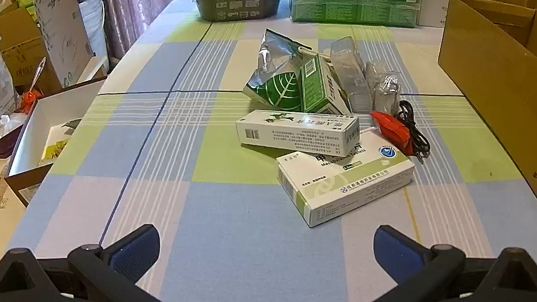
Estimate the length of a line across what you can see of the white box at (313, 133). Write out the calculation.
Physical size ~ 13.0 cm
Endpoints: (236, 128), (359, 137)
Size in the image = sqrt((359 - 236)**2 + (137 - 128)**2) = 123 px
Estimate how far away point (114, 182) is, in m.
0.331
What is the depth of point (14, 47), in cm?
86.1
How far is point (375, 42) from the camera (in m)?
0.561
